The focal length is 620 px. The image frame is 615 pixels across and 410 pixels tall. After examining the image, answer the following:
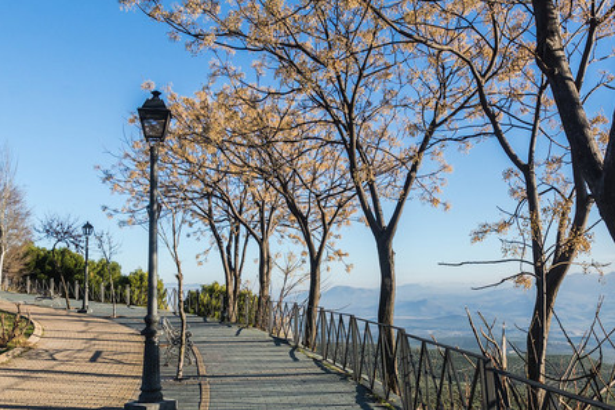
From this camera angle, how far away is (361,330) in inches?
449

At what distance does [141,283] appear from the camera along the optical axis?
3992cm

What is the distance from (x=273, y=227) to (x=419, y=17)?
53.9 ft

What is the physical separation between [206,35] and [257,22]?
1116 mm

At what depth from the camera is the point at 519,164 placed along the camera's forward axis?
339 inches

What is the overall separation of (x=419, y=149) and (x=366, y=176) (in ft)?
4.38

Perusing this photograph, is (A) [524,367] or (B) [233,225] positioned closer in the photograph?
(A) [524,367]

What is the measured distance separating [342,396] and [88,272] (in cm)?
3523

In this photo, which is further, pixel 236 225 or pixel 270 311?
pixel 236 225

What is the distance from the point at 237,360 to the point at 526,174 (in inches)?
325

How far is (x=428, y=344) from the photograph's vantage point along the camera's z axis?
7.22 m

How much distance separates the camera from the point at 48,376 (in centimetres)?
1195

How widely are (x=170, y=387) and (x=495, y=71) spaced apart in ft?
26.1

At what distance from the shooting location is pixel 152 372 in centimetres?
874

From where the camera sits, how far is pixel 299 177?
18.0 m

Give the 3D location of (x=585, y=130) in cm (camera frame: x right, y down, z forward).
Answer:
(249, -67, 546)

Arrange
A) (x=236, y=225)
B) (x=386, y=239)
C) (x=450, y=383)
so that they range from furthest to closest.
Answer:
(x=236, y=225) → (x=386, y=239) → (x=450, y=383)

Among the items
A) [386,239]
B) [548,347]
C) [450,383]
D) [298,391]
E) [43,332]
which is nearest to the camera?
[450,383]

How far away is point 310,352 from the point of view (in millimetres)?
16394

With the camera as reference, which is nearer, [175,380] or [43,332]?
[175,380]

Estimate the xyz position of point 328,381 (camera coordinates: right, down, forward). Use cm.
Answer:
(40, 321, 1137)

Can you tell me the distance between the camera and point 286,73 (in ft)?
42.0

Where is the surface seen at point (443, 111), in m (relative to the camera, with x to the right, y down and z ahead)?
(2.78, -1.92, 12.53)
